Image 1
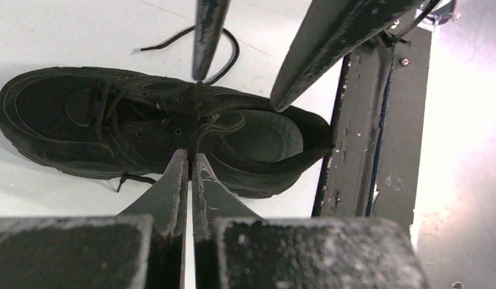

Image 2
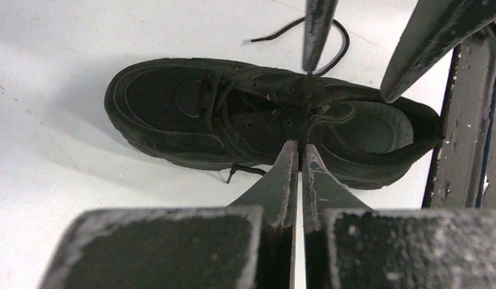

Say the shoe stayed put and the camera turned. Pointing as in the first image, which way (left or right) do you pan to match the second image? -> left
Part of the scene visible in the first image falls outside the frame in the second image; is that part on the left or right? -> right
